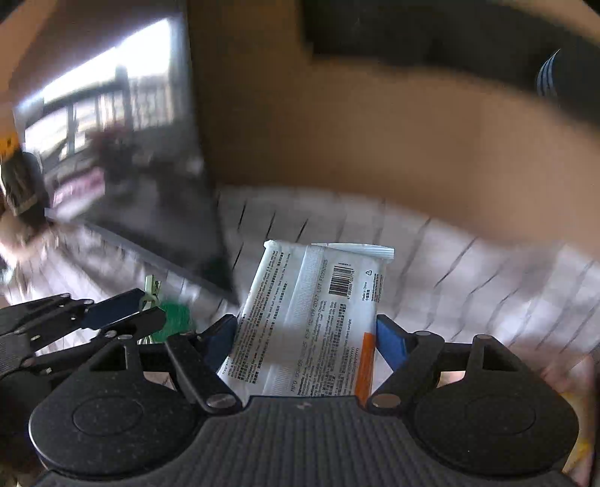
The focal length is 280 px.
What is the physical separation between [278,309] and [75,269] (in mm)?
541

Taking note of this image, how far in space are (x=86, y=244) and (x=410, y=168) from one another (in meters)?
0.602

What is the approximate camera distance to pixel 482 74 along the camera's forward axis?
14.1 cm

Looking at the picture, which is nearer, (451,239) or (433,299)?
(451,239)

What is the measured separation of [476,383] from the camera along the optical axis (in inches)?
2.24

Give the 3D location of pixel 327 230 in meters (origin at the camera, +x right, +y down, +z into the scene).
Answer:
(0.023, -0.025, 0.297)

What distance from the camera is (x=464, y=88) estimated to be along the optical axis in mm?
164

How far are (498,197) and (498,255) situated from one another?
0.058 meters

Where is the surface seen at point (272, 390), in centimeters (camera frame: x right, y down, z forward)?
(-1.4, 5.6, 10.4)

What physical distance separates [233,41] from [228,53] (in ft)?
0.050

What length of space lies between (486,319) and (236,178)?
34.3 centimetres

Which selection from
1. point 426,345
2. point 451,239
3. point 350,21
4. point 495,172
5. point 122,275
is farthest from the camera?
point 122,275

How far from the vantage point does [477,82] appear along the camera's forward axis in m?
0.154

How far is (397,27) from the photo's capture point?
0.142m

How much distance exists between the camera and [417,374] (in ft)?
0.213

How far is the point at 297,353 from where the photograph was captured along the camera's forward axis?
113mm

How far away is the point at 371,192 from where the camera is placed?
0.263m

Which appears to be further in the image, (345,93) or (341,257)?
(345,93)

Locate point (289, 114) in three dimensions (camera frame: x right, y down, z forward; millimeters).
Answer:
(-16, -134, 245)

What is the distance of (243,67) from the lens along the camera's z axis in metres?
0.226

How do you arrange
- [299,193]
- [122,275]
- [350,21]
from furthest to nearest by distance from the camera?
[122,275], [299,193], [350,21]

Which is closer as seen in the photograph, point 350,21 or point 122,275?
point 350,21

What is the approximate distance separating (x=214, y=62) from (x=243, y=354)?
0.281 m
